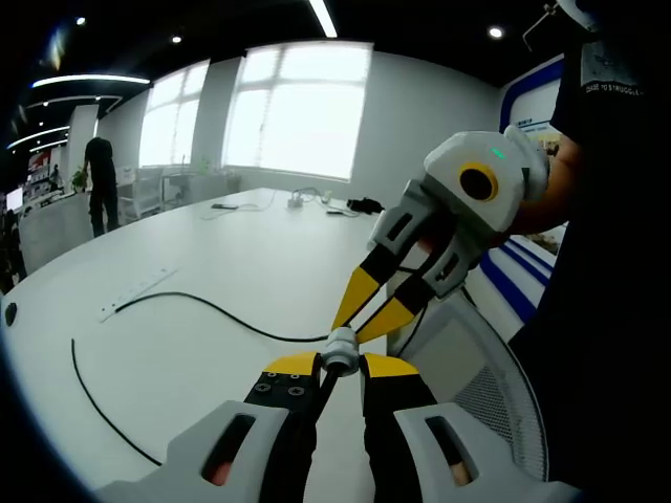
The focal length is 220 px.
### Need depth of the gland seen at (338, 347) from the camera. Give it in feet.
around 0.4 ft

### I need to know which is nearer the camera, the tabletop seen at (210, 252) or the spot at pixel (166, 198).
the tabletop seen at (210, 252)

### which is nearer, the spot at pixel (330, 156) or the spot at pixel (356, 433)
the spot at pixel (356, 433)

### Is it the spot at pixel (497, 271) or the spot at pixel (202, 96) that's closer to the camera?
the spot at pixel (497, 271)

### Ranking the spot at pixel (404, 171) and the spot at pixel (243, 313) by distance from the camera, which comes out farther?
the spot at pixel (404, 171)

### how far between the gland seen at (338, 347) and the tabletop seen at (210, 252)
Give it in feet.
around 2.3 ft

